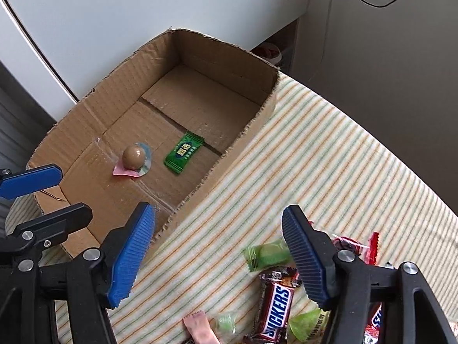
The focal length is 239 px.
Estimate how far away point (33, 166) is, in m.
0.203
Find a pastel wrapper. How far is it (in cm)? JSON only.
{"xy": [133, 157], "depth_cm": 23.9}
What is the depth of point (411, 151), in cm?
54.4
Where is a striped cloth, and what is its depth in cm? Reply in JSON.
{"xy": [350, 164], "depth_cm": 22.6}
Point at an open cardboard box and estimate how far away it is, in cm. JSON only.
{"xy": [246, 133], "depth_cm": 19.5}
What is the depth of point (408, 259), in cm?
16.8
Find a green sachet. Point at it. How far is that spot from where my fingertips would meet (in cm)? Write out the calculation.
Where the fingertips would meet: pixel (220, 212), depth ≈ 12.9 cm
Green sachet: pixel (184, 152), depth ≈ 24.6 cm
Ahead = object depth - fingertip depth = 24.6 - 12.9 = 11.7 cm
Right of the fingertips ≈ -3.7 cm
Down from the fingertips ≈ -3.0 cm
Straight-line distance = √(ahead² + right² + down²) = √(11.7² + (-3.7)² + (-3.0)²) = 12.6 cm
